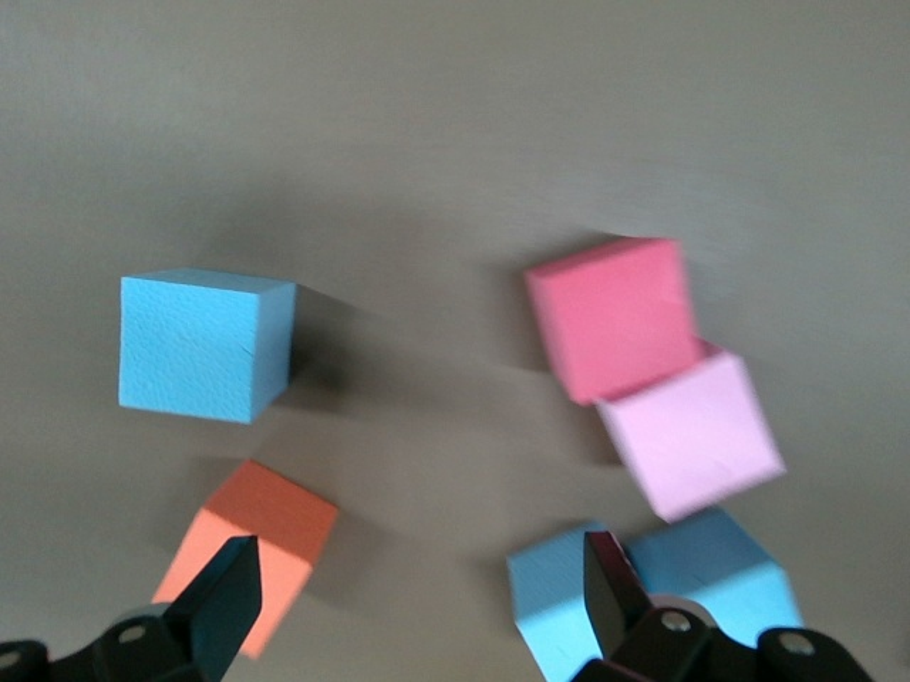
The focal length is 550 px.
Would a robot that believes the orange block at (258,503) is further right than the pink block at (693,439) in this view be mistaken?
yes
Trimming the image upward from its lower edge, which of the pink block at (693,439) or the light blue block at (545,571) is the last to be trimmed off?
the pink block
Project the centers of the orange block at (258,503) and the light blue block at (545,571) onto the image's horizontal axis. Which end of the resulting interval, right or left, comes from the orange block at (258,503)?
left
Suppose the frame were flipped horizontally; would the light blue block at (545,571) then be leftward of the pink block at (693,439)?
no
Scanning this photo from top to bottom, which of the light blue block at (545,571) or the pink block at (693,439) do you reach last?
the light blue block
